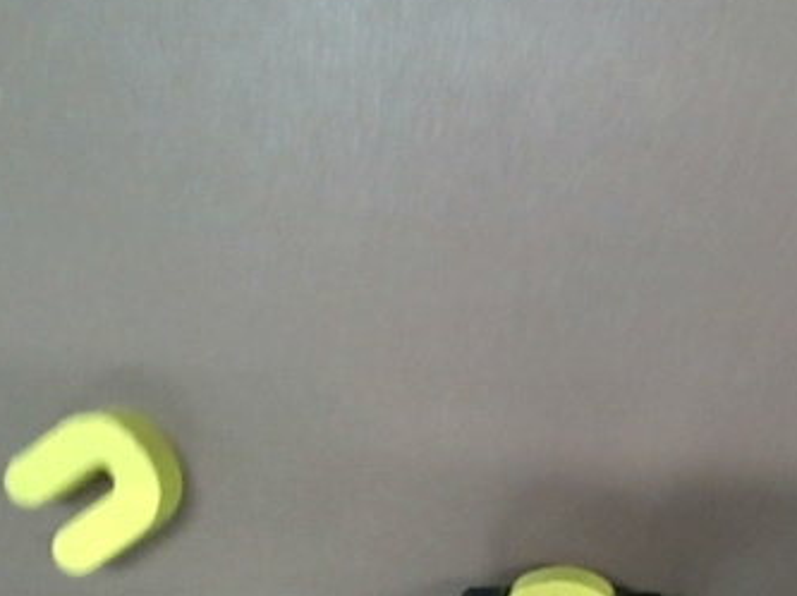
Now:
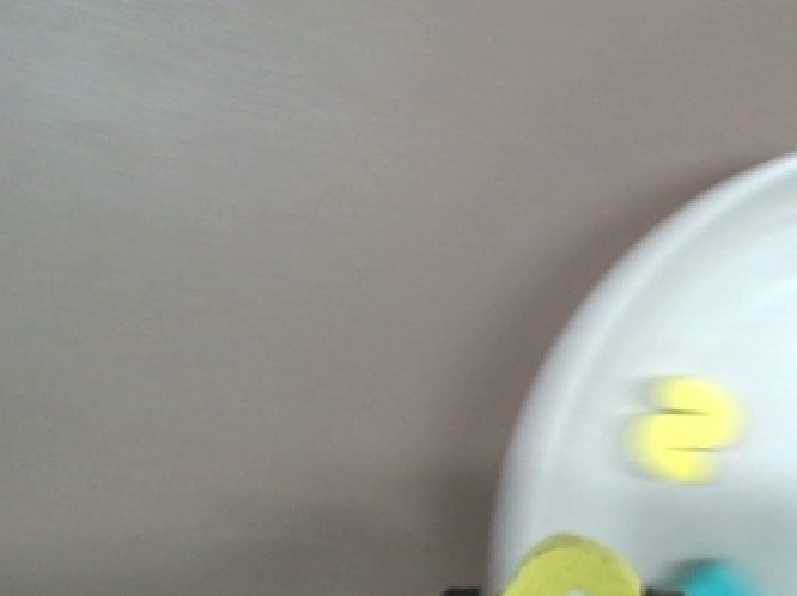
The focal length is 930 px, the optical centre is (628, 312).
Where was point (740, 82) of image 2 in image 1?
out of view
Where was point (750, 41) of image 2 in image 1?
out of view
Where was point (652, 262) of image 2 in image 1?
out of view
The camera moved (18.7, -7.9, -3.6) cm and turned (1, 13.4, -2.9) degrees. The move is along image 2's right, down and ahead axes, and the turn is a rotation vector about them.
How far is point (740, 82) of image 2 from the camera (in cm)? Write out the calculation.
Match in image 1: out of view, so can't triangulate
Estimated depth ≈ 23.6 cm
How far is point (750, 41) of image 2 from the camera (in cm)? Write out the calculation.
Match in image 1: out of view, so can't triangulate
Estimated depth ≈ 23.6 cm
